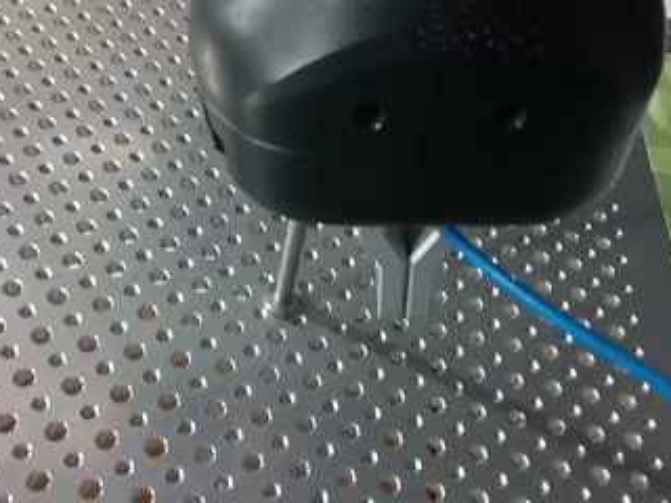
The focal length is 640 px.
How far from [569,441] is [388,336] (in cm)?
9.9

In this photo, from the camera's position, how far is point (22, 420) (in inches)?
10.35

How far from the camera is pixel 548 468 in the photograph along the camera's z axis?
0.29 m

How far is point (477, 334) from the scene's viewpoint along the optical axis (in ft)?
1.07

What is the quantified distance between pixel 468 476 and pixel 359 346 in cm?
7.8

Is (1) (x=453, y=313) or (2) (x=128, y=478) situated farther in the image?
(1) (x=453, y=313)

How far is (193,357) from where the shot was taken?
29.1cm

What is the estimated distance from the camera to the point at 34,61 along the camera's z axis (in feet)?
1.23

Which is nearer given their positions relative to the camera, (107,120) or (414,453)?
(414,453)

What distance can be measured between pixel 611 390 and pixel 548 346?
0.122ft

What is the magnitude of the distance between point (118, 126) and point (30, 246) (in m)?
0.09

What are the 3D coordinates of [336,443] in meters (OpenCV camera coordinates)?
(0.000, 0.085, 0.280)

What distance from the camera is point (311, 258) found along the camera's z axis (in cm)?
33.6

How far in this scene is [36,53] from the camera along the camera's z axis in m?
0.38

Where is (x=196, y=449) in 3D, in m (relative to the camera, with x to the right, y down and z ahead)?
(-0.058, 0.083, 0.268)

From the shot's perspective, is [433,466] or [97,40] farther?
[97,40]

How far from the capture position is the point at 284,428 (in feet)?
0.92
